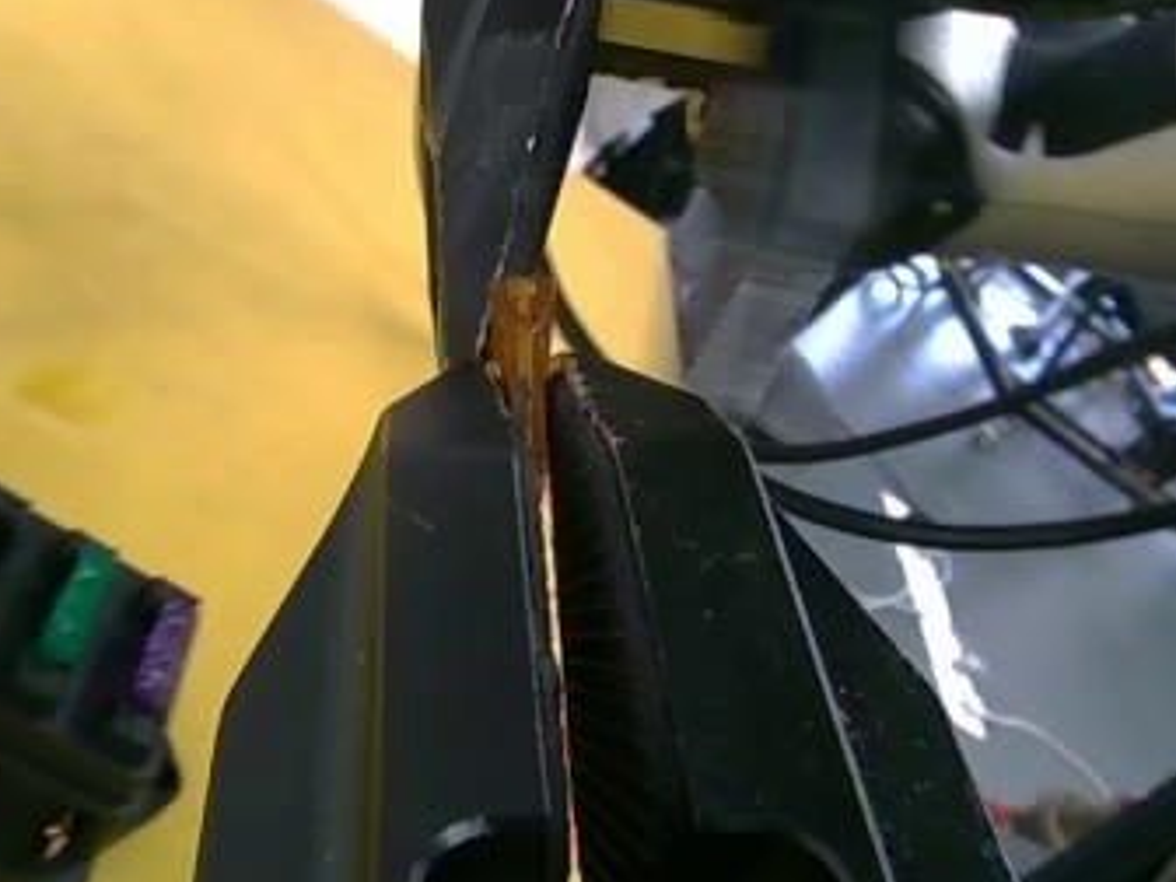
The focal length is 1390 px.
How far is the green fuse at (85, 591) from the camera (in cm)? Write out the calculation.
Physical size: about 1.8 cm
Opposite edges: (50, 664), (106, 551)
Apparent size = sqrt((106 - 50)^2 + (664 - 551)^2) = 126 px
Distance = focal length * physical size / apparent size = 1390 * 1.8 / 126 = 19.9 cm
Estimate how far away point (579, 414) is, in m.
0.082
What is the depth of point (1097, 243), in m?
0.308
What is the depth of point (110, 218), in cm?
30.1
